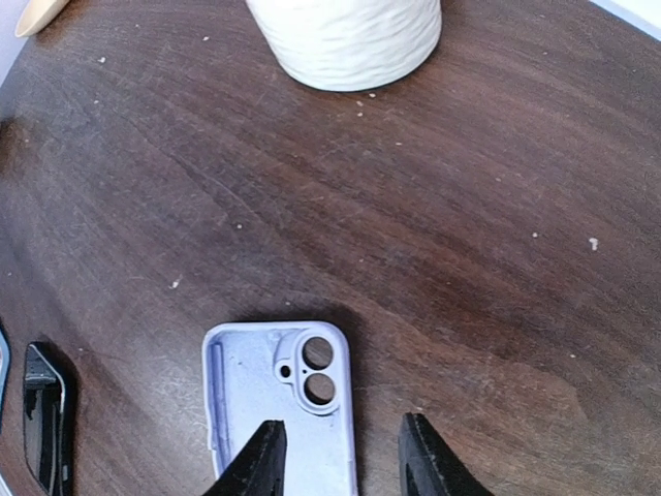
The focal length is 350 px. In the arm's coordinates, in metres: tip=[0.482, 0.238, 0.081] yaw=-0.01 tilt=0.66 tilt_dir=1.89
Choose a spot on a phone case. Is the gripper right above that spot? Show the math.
Phone case: pixel (258, 372)
Spot straight below the gripper: (375, 389)
Offset right in the picture ≈ -0.058 m
Offset up in the picture ≈ 0.006 m
Picture right, in the arm's axes = (cos(yaw), sin(yaw)) = (cos(-0.01), sin(-0.01)) = (1.000, -0.010)
Picture up, in the arm's axes = (-sin(yaw), cos(yaw)) = (0.010, 1.000)
Move = offset right * picture right + offset up * picture up = -0.058 * (1.000, -0.010) + 0.006 * (0.010, 1.000) = (-0.058, 0.007) m
Target = tip + move = (0.482, 0.238) + (-0.058, 0.007) = (0.424, 0.245) m
Distance to move = sqrt((-0.058)^2 + 0.007^2) = 0.058 m
Lined up (within 0.02 m)? 0.058 >= 0.02, so no
